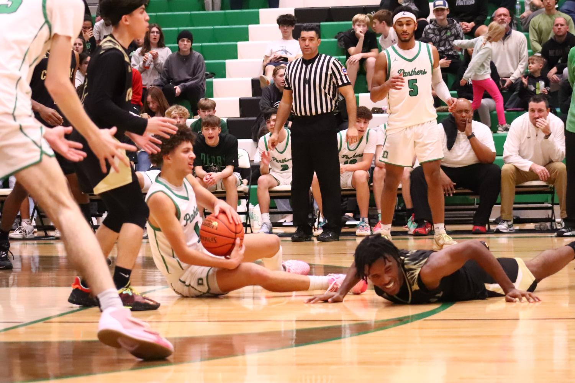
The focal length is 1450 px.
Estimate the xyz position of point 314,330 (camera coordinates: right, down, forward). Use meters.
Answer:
(0.12, 0.64, 6.64)

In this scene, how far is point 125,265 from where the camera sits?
7652 millimetres

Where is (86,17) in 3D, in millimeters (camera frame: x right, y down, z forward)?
(-3209, -2792, 23181)

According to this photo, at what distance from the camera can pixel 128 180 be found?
7.44 meters

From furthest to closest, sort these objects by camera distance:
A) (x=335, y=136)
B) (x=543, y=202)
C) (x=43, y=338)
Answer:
(x=543, y=202)
(x=335, y=136)
(x=43, y=338)

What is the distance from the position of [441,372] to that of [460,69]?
16120mm

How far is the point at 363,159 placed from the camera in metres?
17.7

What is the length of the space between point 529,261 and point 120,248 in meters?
2.56

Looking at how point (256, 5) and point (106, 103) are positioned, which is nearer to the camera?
point (106, 103)

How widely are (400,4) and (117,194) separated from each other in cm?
1603

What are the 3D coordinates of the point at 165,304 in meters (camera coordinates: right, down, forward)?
(-0.71, 0.66, 8.50)

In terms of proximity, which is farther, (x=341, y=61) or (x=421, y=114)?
(x=341, y=61)

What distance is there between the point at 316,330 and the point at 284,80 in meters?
8.98

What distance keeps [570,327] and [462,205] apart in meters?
12.0

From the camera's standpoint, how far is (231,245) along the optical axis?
8.22 meters

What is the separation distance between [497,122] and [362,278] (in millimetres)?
12876

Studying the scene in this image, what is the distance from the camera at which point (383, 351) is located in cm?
574

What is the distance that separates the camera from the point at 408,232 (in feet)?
54.4

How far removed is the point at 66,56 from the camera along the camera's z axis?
5726 mm

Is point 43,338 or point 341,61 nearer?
point 43,338

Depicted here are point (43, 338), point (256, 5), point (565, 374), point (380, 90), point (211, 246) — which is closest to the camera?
point (565, 374)

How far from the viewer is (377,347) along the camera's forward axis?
19.3ft

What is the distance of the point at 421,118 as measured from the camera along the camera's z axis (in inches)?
511
